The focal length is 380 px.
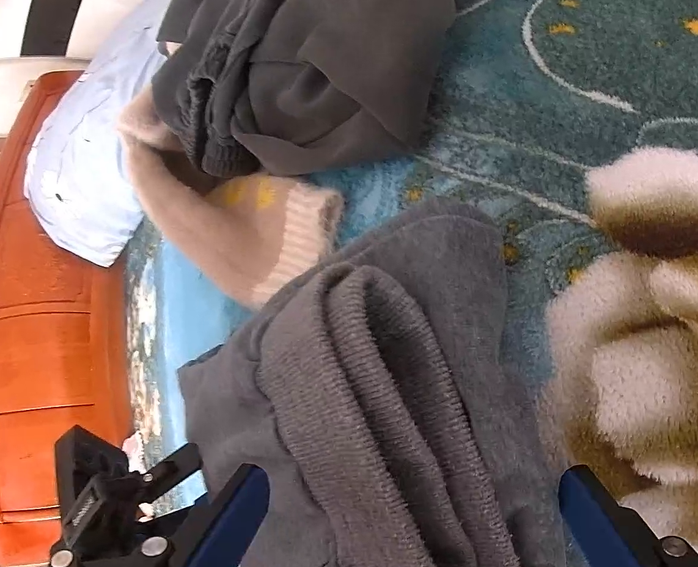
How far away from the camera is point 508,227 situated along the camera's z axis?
0.405 feet

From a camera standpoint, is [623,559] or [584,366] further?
[584,366]

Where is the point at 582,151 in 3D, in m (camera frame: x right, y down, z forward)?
(0.075, -0.049, 0.103)

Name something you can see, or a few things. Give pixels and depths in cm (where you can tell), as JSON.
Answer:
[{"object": "orange wooden headboard", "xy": [30, 327]}, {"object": "pale blue pillow", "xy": [79, 187]}, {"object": "dark grey garment", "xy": [305, 52], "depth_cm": 18.7}, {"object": "beige sweater", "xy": [233, 223], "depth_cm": 27.5}]

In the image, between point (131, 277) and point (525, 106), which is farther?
point (131, 277)

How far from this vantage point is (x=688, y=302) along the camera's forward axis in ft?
0.236

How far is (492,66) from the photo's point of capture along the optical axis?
0.444 ft

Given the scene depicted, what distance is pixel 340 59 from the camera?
0.164 meters

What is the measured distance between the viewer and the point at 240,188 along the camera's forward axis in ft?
0.981

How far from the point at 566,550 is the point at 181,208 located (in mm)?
324

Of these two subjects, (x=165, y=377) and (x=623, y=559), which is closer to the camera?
(x=623, y=559)

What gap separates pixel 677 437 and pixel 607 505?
32 mm

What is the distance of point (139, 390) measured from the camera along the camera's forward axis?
0.741 m

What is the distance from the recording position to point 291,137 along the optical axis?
0.709 feet

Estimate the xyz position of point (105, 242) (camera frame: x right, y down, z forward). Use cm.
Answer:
(-66.7, -14.6, 86.9)

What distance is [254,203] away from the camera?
0.274m

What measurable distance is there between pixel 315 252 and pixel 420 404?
0.118 meters

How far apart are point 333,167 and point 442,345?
12.3 centimetres
